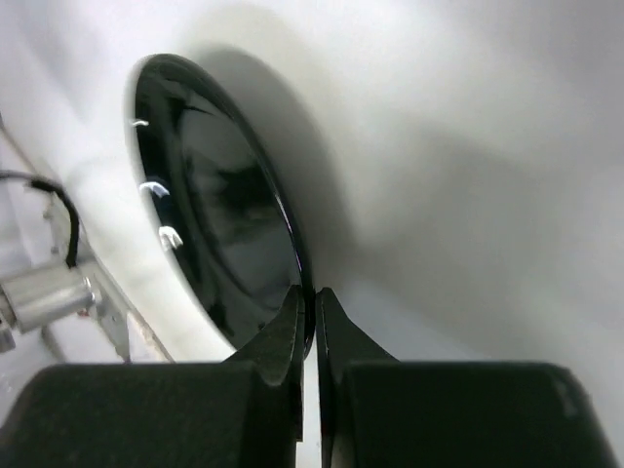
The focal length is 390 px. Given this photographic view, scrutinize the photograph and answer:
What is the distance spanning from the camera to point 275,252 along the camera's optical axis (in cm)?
17.4

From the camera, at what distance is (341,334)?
94 mm

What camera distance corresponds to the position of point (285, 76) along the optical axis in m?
0.153

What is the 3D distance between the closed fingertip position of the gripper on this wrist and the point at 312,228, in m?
0.033

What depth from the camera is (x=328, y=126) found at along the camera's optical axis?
0.146 metres

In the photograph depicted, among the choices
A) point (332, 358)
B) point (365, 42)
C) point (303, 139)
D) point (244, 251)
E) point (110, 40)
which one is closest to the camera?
point (332, 358)

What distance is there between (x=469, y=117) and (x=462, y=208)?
0.027 m

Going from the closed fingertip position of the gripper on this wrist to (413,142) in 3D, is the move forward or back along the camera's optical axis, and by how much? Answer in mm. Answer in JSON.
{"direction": "back", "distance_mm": 24}

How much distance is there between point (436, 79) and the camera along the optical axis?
113 millimetres

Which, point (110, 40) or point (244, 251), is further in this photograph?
point (110, 40)

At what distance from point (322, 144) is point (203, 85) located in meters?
0.051

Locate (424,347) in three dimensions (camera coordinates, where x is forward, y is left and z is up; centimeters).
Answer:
(14.8, -4.1, -4.2)

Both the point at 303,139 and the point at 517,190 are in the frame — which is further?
the point at 303,139

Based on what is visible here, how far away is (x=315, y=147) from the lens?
0.154m

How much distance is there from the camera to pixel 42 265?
1.376 feet

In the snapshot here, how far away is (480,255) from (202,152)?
0.134 meters

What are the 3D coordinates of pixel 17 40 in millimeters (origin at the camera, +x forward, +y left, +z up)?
(366, 291, 191)

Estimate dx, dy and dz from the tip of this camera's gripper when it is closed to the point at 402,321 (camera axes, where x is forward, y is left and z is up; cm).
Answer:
(0.2, -3.6, -1.1)

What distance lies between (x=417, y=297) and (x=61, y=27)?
1.072ft

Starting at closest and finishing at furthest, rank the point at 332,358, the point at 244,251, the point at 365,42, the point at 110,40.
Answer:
the point at 332,358, the point at 365,42, the point at 244,251, the point at 110,40

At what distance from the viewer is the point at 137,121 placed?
19.6 cm

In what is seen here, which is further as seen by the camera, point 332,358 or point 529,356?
point 529,356

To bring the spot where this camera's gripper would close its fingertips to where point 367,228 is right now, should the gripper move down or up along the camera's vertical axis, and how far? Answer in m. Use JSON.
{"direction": "up", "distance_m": 0.025}

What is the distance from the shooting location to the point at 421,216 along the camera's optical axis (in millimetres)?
131

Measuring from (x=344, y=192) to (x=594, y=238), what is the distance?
3.25 inches

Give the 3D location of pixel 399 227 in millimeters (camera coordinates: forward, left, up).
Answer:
(139, -29, 4)

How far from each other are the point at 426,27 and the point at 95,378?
0.387 ft
